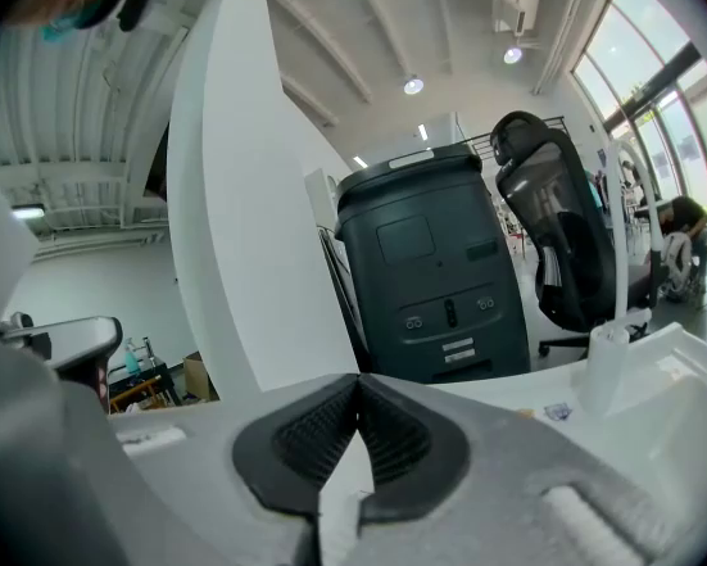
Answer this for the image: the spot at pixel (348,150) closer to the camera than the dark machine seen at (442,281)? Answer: Nope
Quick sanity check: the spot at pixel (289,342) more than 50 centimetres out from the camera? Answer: Nope
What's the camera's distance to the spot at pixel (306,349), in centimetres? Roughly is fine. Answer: 31 centimetres
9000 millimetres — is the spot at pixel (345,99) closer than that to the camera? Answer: Yep
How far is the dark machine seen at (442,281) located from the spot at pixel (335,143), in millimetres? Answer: 6444 millimetres
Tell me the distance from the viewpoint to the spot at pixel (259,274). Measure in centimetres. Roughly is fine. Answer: 27 centimetres
